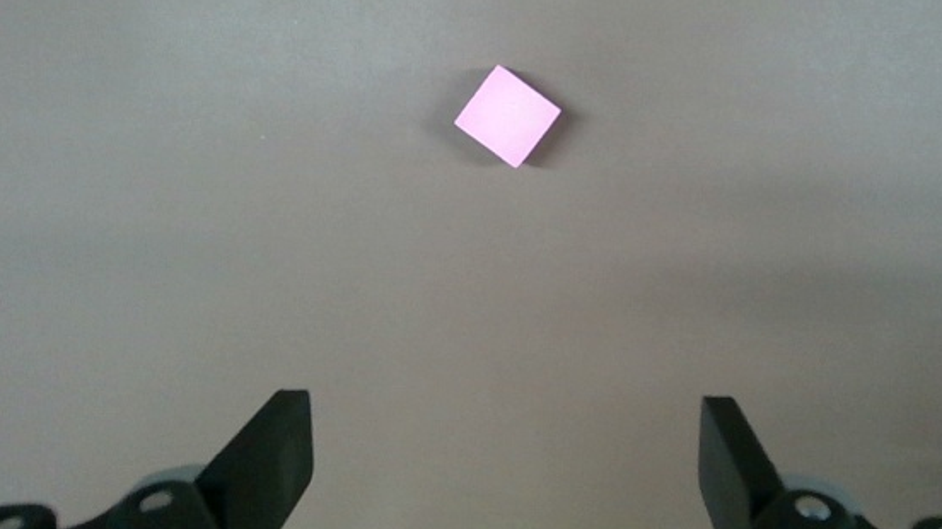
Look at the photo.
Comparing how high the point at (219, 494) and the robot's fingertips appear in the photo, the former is lower.
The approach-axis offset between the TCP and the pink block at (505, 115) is 0.378 m.
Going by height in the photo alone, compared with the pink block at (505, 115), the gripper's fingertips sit lower.
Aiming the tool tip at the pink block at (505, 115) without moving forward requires 0.024 m to the left and 0.083 m up.
